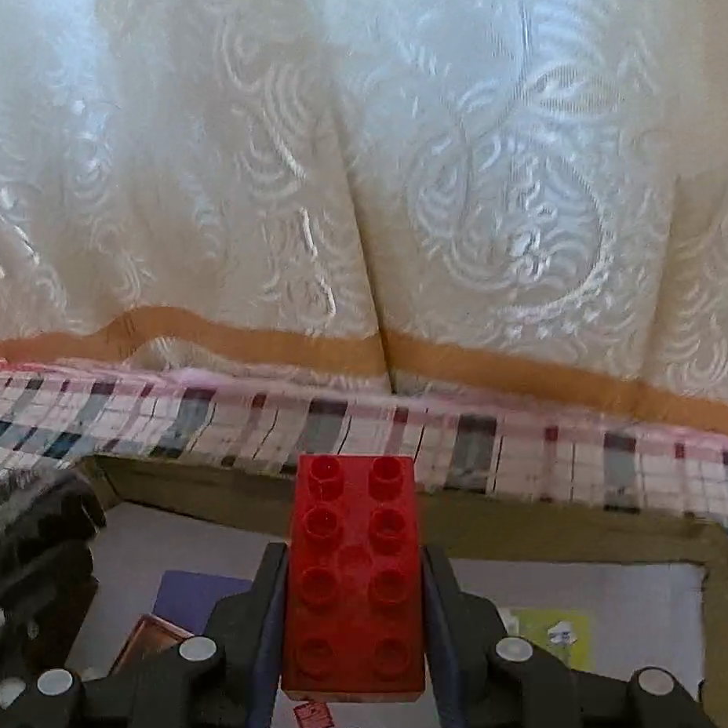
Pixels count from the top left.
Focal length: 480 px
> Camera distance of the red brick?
roughly 10.4 centimeters
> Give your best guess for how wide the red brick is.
roughly 3.0 centimeters
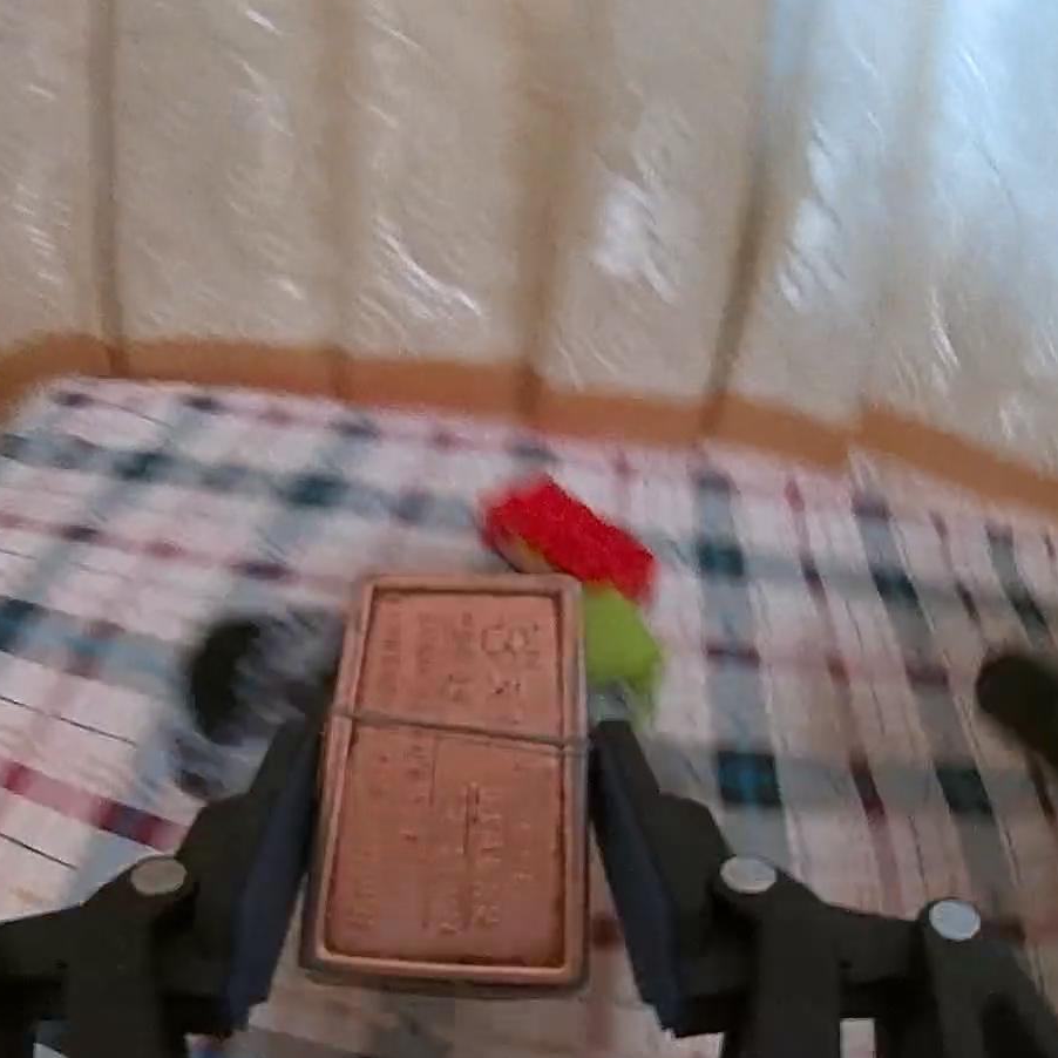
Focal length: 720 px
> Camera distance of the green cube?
roughly 19.4 centimeters
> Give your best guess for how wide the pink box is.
roughly 4.2 centimeters
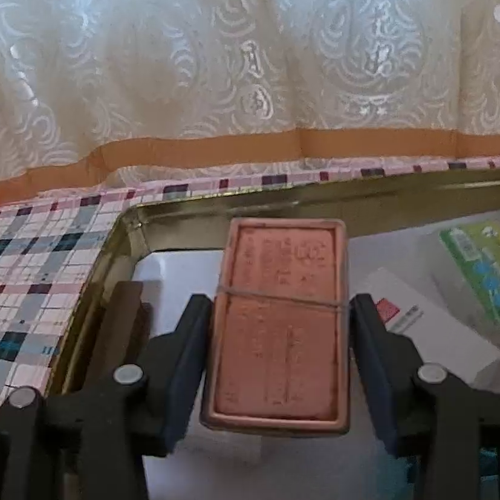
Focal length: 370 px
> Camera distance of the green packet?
roughly 16.1 centimeters
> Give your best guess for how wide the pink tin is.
roughly 4.1 centimeters
